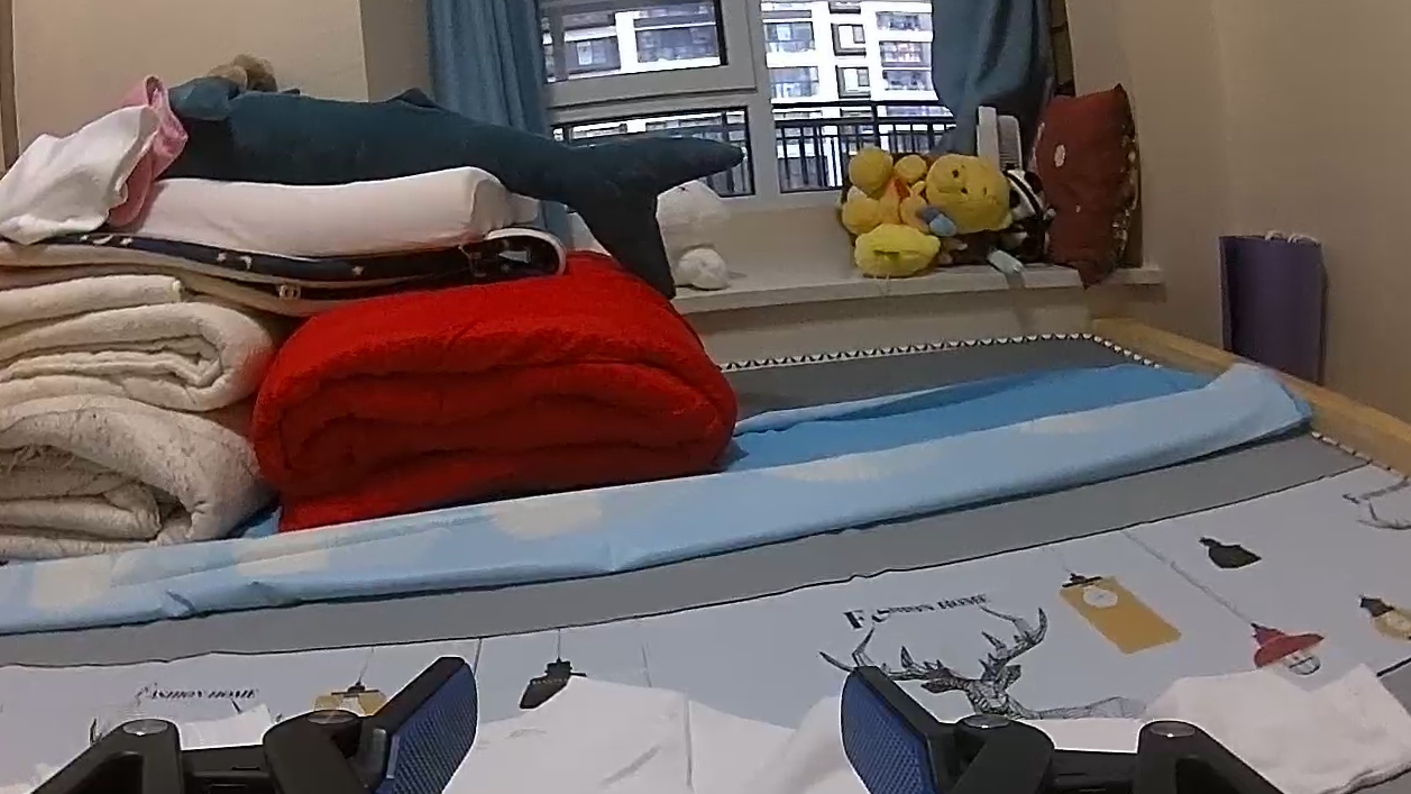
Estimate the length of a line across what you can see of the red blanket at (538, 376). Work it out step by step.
Actual size ≈ 54.5 cm
Endpoints: (253, 416), (705, 354)
Apparent size = sqrt((705 - 253)^2 + (416 - 354)^2) = 456 px
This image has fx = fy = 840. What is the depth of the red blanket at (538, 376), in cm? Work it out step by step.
Distance from the camera = focal length * actual size / apparent size = 840 * 54.5 / 456 = 100.4 cm
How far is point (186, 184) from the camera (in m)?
1.002
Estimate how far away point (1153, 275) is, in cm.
145.6
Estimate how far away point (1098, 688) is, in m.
0.522
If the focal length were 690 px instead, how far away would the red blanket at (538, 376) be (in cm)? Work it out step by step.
Distance from the camera = focal length * actual size / apparent size = 690 * 54.5 / 456 = 82.5 cm
